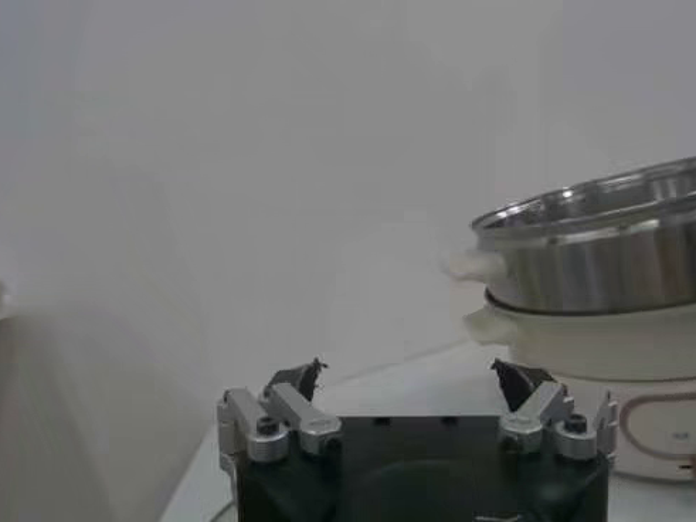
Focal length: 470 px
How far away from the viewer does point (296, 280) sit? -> Somewhere near 71.7 centimeters.
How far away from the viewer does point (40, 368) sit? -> Somewhere near 70.2 centimeters.
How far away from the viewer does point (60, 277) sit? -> Somewhere near 68.4 centimeters.
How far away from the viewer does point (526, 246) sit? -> Somewhere near 35.3 centimeters.
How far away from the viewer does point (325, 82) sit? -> Somewhere near 67.6 centimeters.
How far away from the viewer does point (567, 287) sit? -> Somewhere near 33.3 centimeters.
